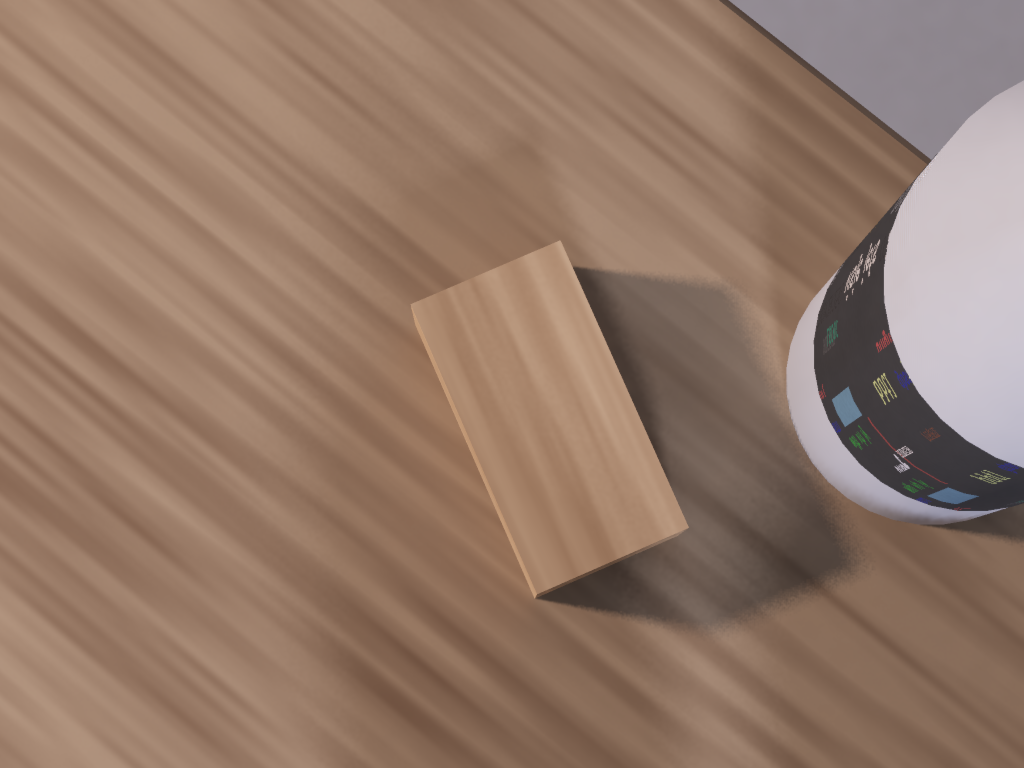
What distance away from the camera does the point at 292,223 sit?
458 millimetres

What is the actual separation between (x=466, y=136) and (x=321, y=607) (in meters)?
0.105

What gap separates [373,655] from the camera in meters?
0.446

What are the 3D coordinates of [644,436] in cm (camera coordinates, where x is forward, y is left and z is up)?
(42.6, -2.6, -1.0)

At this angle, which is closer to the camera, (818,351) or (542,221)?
(818,351)

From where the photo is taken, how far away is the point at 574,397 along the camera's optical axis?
427 millimetres

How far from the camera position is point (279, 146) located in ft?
1.509

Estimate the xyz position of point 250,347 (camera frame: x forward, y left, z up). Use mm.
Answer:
(454, 55, 8)

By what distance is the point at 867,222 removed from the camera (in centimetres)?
45.9

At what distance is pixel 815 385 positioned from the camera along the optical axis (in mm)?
416

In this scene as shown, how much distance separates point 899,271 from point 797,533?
0.433ft

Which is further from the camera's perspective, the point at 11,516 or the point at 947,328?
the point at 11,516

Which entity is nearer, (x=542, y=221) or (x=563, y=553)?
(x=563, y=553)

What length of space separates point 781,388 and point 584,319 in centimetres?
5.1

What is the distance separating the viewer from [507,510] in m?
0.424

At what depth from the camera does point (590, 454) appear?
1.395 ft

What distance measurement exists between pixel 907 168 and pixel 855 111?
0.017 metres
